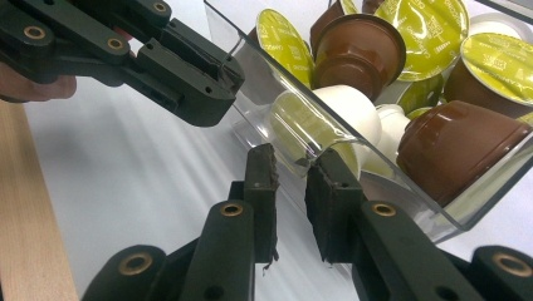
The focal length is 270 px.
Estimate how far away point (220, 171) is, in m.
0.199
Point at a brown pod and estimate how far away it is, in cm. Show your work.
Pixel: (458, 139)
Edge pixels: (432, 109), (485, 170)
Apparent size = √((485 − 432)² + (170 − 109)²) = 81 px
Physical size ≈ 2.6 cm
Depth = focal length × physical size ÷ apparent size = 270 × 2.6 ÷ 81 = 8.7 cm
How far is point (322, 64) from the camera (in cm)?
13.7
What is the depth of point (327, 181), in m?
0.075
